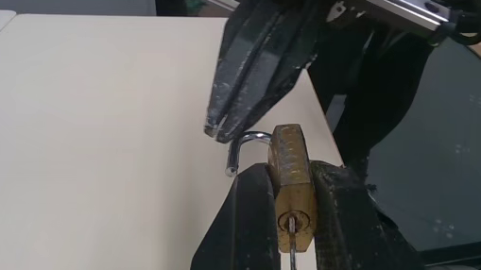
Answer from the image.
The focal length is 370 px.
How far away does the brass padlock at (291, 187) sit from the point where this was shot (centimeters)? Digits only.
8.5
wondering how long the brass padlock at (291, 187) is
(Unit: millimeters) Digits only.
33
